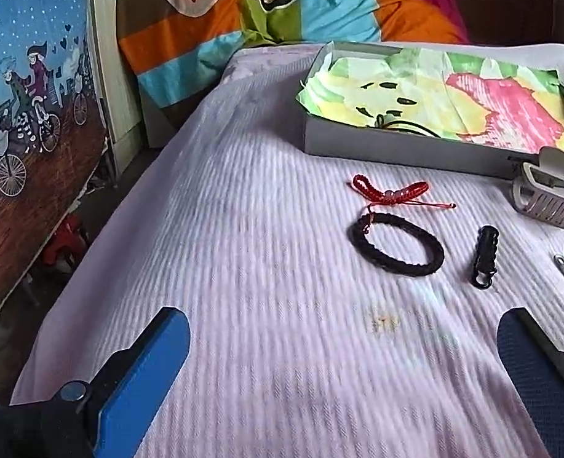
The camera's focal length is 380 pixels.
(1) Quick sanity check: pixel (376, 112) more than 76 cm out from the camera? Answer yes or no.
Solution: no
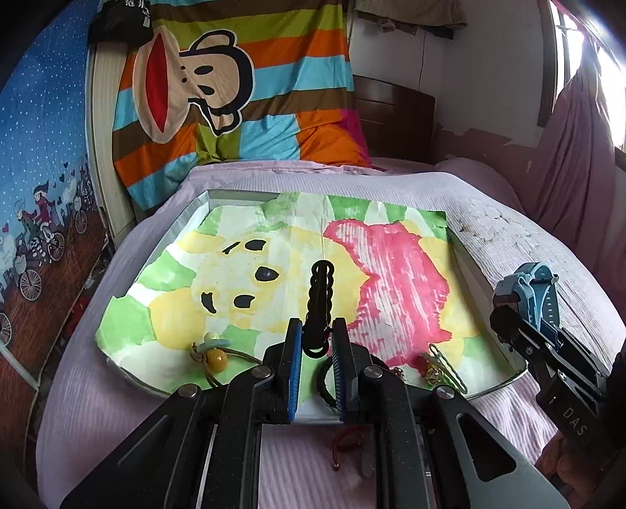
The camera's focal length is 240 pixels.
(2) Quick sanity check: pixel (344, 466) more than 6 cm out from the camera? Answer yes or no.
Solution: yes
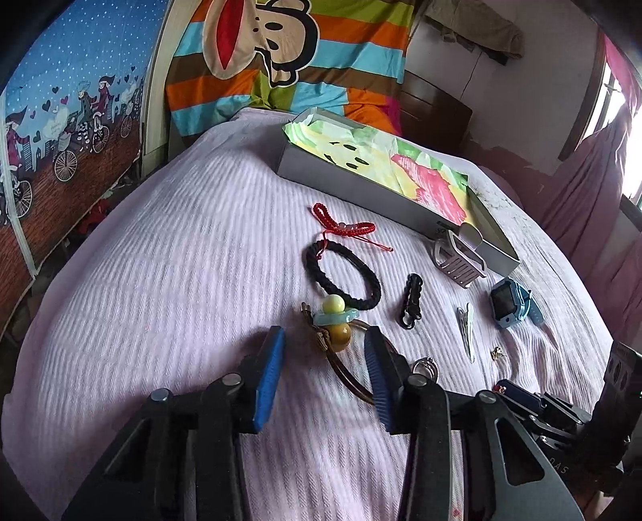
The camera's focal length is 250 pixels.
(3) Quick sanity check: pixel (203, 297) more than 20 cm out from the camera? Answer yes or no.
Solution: no
